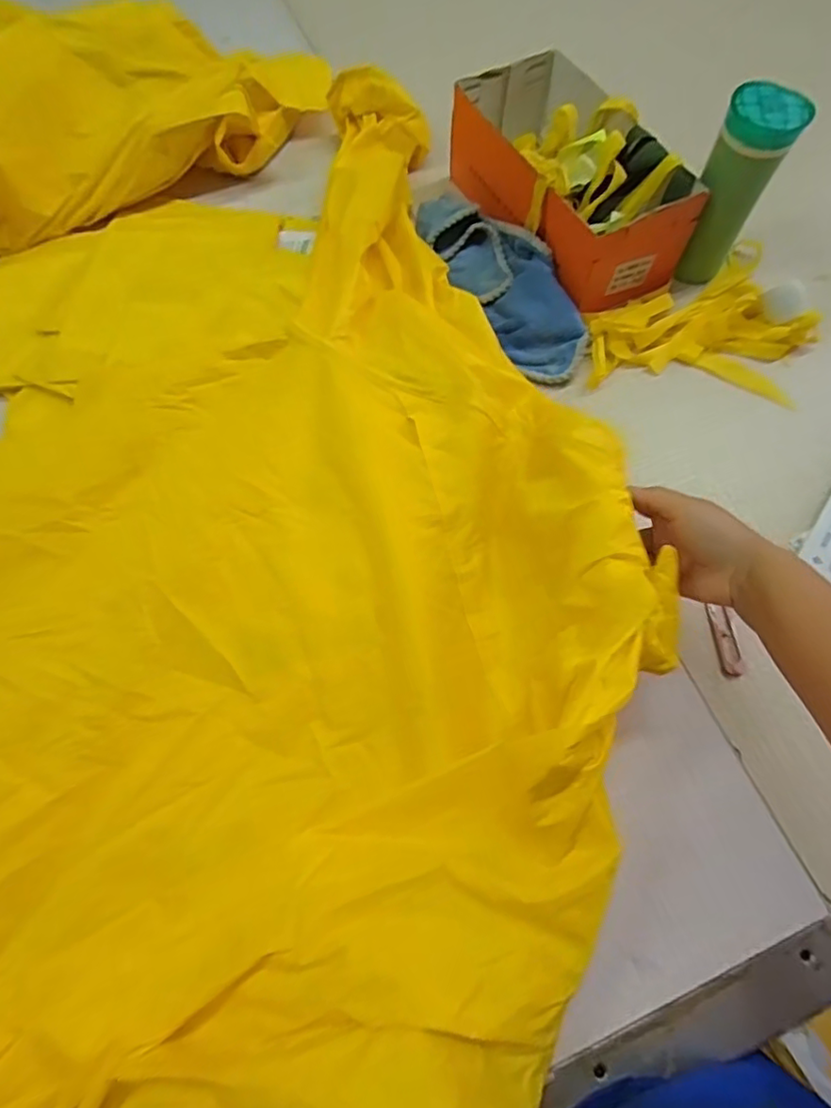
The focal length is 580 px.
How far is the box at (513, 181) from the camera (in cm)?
68.1
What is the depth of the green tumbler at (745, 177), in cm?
62.8
